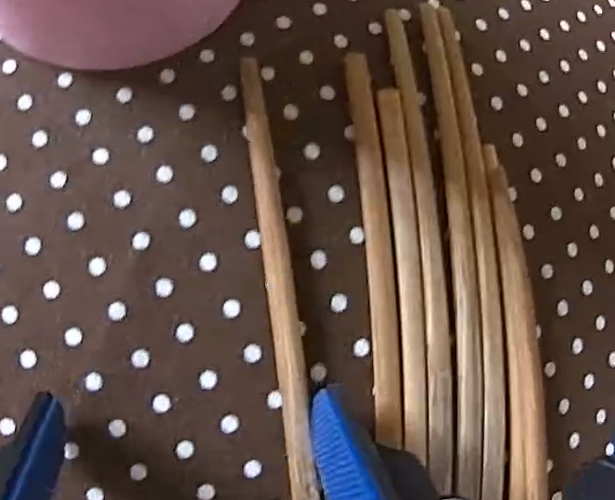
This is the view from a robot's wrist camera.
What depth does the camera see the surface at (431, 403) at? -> ~13.4 cm.
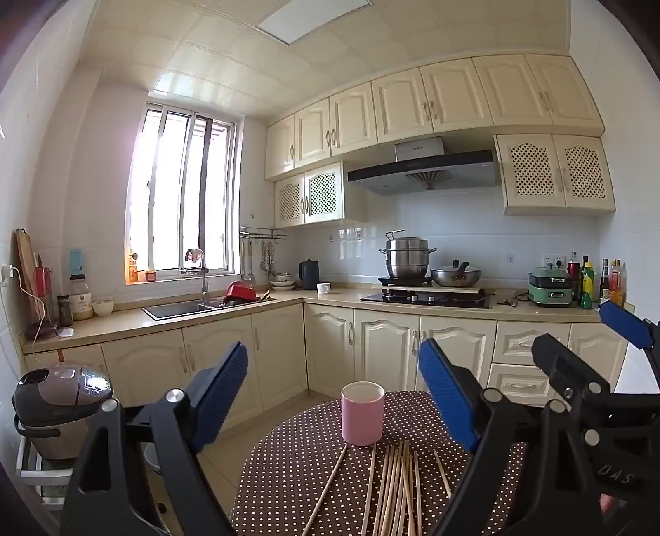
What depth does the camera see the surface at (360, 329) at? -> ~148.4 cm.
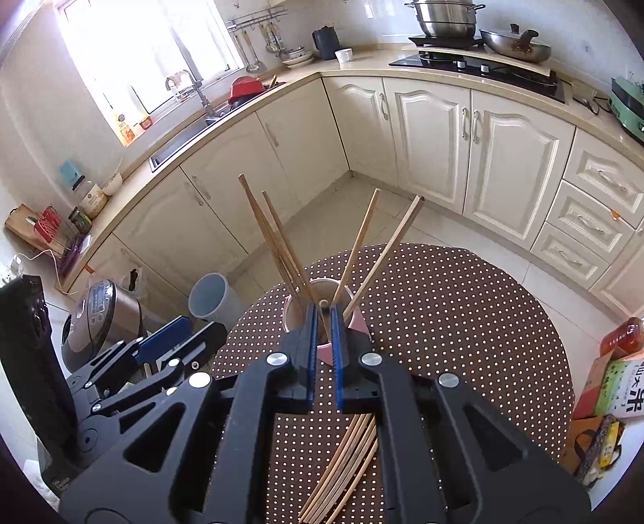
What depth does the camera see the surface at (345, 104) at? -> ~119.0 cm.
